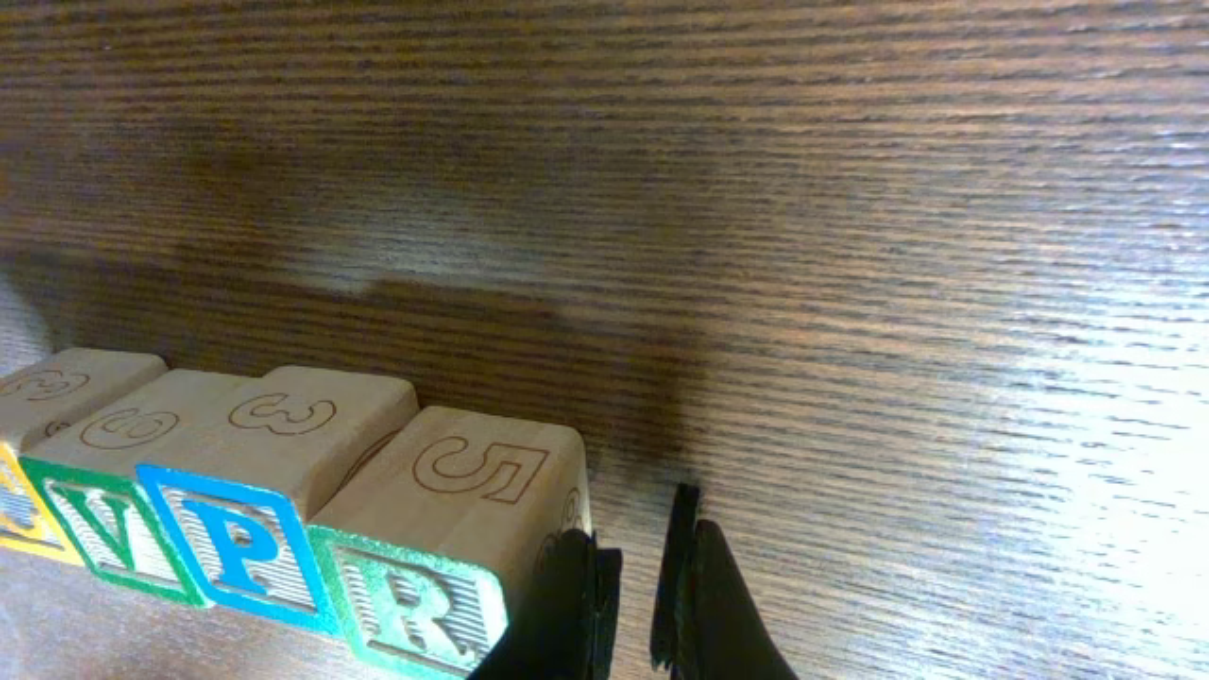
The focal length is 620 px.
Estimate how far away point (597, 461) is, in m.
0.10
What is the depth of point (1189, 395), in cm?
7.0
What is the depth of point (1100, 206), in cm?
6.4
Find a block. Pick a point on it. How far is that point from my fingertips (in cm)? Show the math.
Where the fingertips would meet: pixel (597, 563), depth ≈ 9.5 cm
Block: pixel (435, 531), depth ≈ 8.1 cm
Ahead = object depth − fingertip depth = 8.1 − 9.5 = -1.4 cm
Right of the fingertips ≈ -2.1 cm
Down from the fingertips ≈ -0.9 cm
Distance = √(ahead² + right² + down²) = √((-1.4)² + (-2.1)² + (-0.9)²) = 2.7 cm
